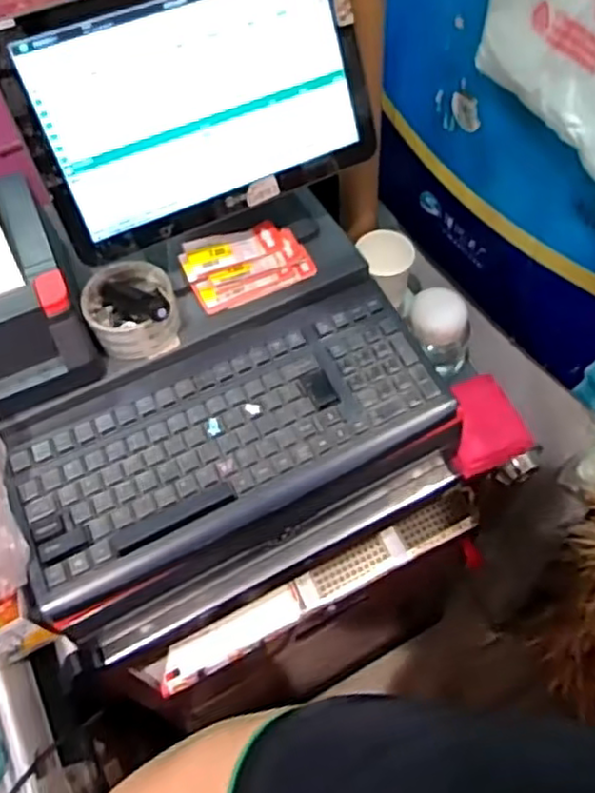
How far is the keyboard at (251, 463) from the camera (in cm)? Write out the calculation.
Opposite edges: (26, 533), (419, 351)
Actual size ≈ 39.6 cm
Size in the image = √((419 - 26)² + (533 - 351)²) = 433 px
Focal length ≈ 680 px
Distance from the camera = focal length · actual size / size in the image = 680 · 39.6 / 433 = 62.2 cm
